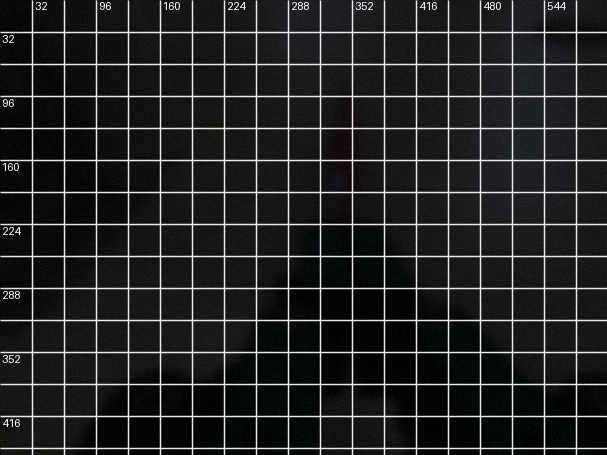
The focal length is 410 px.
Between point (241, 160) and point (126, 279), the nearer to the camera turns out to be point (126, 279).
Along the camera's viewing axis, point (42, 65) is 13.4cm out.
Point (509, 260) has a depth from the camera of 16.0cm.
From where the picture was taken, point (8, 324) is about 15.1cm away.
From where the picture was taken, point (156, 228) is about 18.7cm away.
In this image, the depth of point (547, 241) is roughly 16.4cm.
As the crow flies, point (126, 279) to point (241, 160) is 8.5cm.
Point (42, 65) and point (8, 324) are 9.3cm apart.
